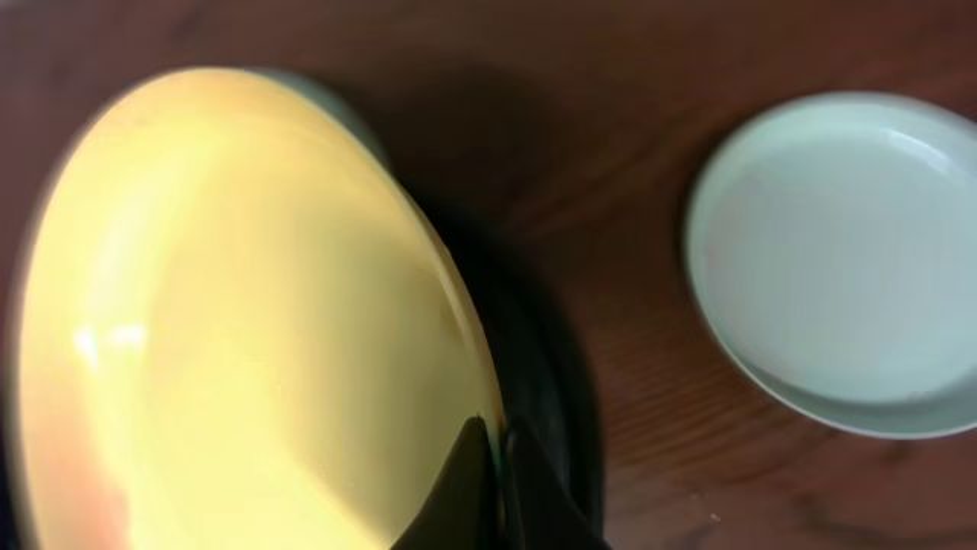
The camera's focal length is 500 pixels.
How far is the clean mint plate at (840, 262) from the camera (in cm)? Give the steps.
True size ≈ 19.3 cm
Edges: (829, 93), (829, 425)
Apparent size = 425 − 93 = 332 px
Depth = focal length × true size / apparent size = 500 × 19.3 / 332 = 29.1 cm
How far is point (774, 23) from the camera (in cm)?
32.4
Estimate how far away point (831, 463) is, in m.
0.258
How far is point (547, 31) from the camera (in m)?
0.343
